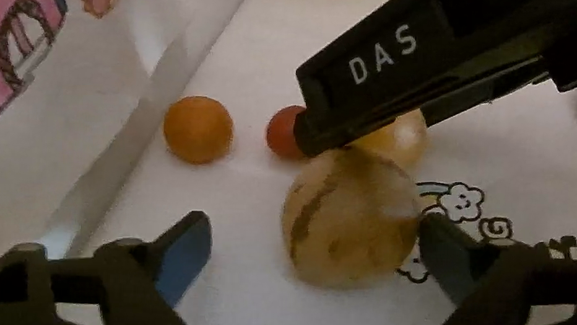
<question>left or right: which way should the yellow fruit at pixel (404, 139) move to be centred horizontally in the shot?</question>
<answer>Left</answer>
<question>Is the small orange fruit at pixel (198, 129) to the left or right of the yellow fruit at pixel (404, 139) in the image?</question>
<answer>Left</answer>
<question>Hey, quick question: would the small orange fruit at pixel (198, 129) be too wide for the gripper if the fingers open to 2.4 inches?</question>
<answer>Nope</answer>
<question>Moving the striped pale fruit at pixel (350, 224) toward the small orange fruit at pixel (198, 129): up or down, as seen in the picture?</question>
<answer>Up</answer>
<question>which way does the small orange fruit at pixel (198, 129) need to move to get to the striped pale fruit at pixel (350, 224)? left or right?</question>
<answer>Right</answer>
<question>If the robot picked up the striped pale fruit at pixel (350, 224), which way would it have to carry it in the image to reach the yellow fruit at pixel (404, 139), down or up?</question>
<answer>Up</answer>
